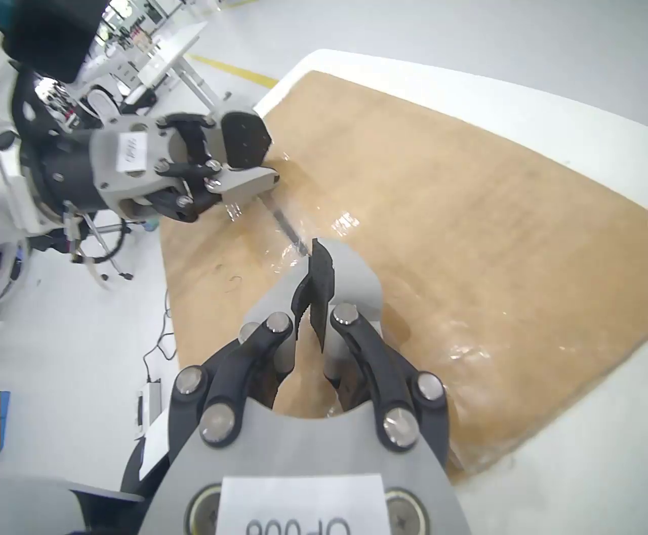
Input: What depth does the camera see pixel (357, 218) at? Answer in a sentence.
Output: From where the picture was taken, pixel (357, 218) is about 137 millimetres away.
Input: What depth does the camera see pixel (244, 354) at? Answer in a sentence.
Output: From where the picture was taken, pixel (244, 354) is about 72 millimetres away.
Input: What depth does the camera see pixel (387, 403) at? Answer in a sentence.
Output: From where the picture was taken, pixel (387, 403) is about 61 millimetres away.
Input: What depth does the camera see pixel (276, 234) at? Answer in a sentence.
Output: From where the picture was taken, pixel (276, 234) is about 168 millimetres away.
